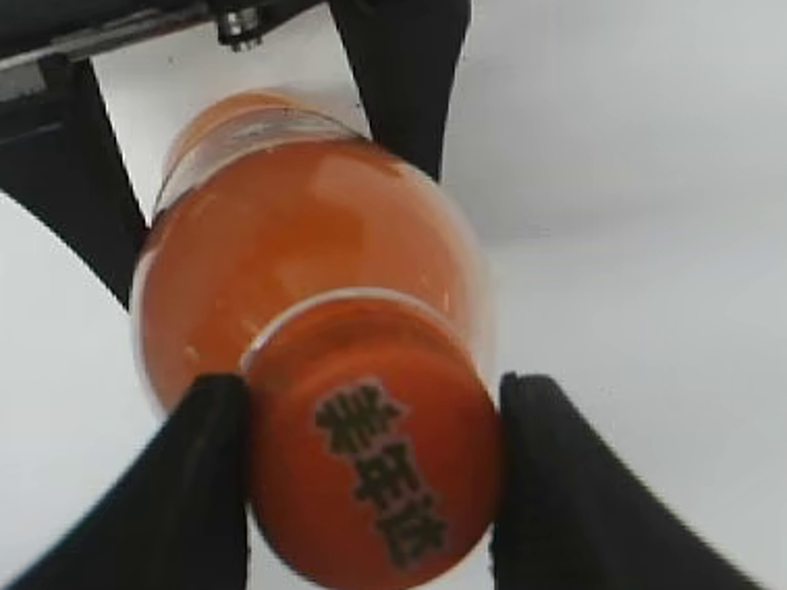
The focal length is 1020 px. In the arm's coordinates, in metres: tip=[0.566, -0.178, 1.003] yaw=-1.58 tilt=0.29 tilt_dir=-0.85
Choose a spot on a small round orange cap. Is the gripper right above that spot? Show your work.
Small round orange cap: pixel (378, 476)
Going straight down, the gripper lands at: (377, 463)
Error right in the image ≈ -0.003 m
Error up in the image ≈ 0.004 m
Image right, in the arm's axes = (cos(yaw), sin(yaw)) = (cos(-1.58), sin(-1.58)) = (-0.009, -1.000)
Image up, in the arm's axes = (-sin(yaw), cos(yaw)) = (1.000, -0.009)
Move = error right × image right + error up × image up = -0.003 × (-0.009, -1.000) + 0.004 × (1.000, -0.009) = (0.004, 0.003) m
New position = tip + move = (0.566, -0.178) + (0.004, 0.003) = (0.570, -0.175) m
Length of the move = √(0.004² + 0.003²) = 0.005 m
Lined up (within 0.02 m)? 0.005 < 0.02, so yes
